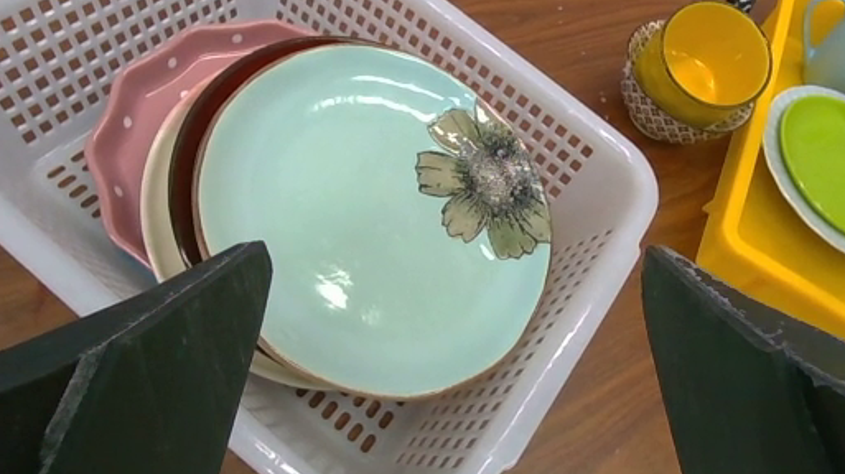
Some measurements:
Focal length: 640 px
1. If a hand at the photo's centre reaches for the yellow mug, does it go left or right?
right
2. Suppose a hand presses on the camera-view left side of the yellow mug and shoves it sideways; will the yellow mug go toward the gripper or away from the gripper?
away from the gripper
